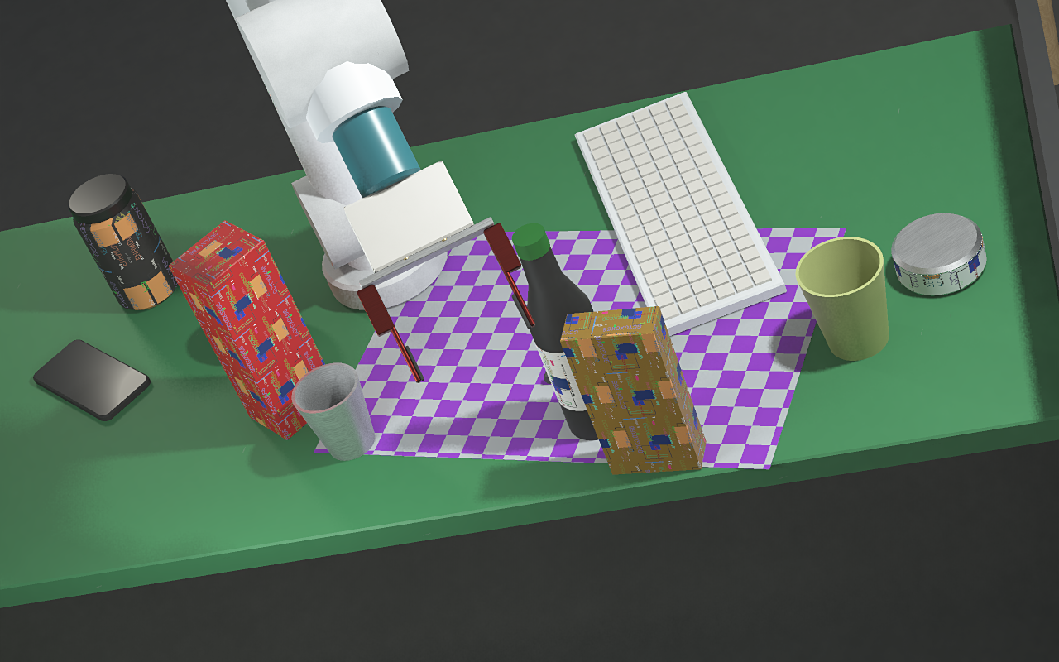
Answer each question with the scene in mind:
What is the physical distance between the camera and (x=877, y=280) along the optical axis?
1.93 meters

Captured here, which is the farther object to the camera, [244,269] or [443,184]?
[244,269]

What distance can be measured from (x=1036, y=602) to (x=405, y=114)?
1528mm

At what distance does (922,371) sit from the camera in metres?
1.96

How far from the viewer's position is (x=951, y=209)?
2107 mm

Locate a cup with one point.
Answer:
(847, 295)

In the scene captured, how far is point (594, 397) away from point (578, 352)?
0.06m

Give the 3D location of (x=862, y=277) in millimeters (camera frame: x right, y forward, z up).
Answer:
(307, 1997, 49)

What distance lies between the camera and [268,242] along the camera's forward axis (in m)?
2.40

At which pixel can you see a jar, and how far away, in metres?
(123, 242), 2.313 metres

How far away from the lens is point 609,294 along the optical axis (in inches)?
85.25

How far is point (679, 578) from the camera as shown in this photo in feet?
8.81

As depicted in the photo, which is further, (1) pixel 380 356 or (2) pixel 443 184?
(1) pixel 380 356

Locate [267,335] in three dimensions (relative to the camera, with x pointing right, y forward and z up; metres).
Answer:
(-0.252, 2.085, -0.004)

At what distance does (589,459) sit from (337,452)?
0.26 metres

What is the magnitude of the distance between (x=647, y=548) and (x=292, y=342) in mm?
782

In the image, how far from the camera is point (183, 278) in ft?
6.72

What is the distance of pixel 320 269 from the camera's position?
7.673 ft

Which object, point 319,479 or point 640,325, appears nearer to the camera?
point 640,325
